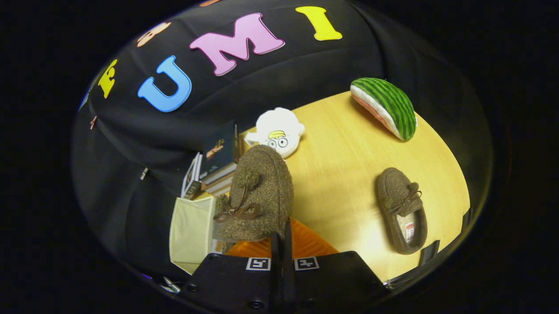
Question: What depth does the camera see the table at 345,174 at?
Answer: 35.1 centimeters

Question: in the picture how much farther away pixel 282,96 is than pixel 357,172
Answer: 34.6 centimeters

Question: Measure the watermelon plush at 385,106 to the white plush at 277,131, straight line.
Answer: 33.0 centimeters

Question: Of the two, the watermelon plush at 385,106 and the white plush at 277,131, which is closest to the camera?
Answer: the watermelon plush

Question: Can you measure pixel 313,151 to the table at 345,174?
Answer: 14.0 centimeters

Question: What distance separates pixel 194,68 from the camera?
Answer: 46.4 centimeters

